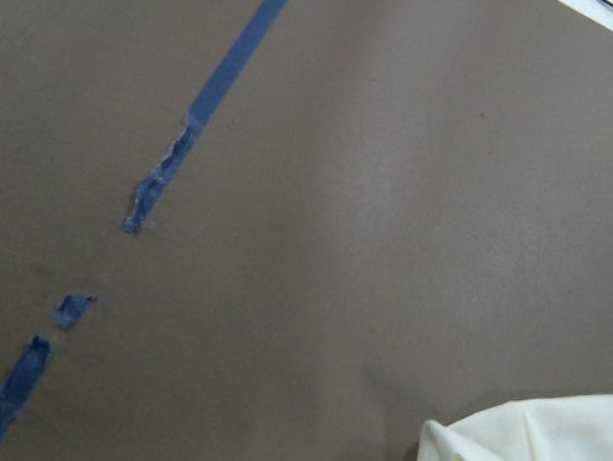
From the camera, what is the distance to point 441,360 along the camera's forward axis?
0.236 metres

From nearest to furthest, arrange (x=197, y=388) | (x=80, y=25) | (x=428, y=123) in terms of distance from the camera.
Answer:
(x=197, y=388) → (x=80, y=25) → (x=428, y=123)

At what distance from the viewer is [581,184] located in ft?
0.965

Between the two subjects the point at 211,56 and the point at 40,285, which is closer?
the point at 40,285

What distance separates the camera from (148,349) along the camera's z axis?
0.689ft

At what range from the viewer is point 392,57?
29.5cm

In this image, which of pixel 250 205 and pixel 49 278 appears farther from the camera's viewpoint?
pixel 250 205

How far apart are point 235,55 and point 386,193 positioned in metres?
0.095

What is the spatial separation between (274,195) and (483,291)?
102 mm

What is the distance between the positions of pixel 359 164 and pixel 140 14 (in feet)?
0.395

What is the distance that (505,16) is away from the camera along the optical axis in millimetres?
330

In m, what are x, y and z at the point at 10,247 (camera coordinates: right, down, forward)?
(-0.106, 0.006, 0.212)

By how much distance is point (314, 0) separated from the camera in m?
0.297

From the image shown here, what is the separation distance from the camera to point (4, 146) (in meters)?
0.226

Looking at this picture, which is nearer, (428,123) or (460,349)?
(460,349)

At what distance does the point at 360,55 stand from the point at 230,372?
0.169 m

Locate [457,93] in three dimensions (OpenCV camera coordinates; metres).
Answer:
(0.078, -0.071, 0.297)

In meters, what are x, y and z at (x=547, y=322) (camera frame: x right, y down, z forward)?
(0.109, 0.042, 0.256)

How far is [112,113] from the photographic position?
0.243 m

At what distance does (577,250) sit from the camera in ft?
0.908

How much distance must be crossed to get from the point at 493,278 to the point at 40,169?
7.66 inches

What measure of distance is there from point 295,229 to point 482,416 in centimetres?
10.7

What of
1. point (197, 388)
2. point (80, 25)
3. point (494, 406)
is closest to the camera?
point (197, 388)
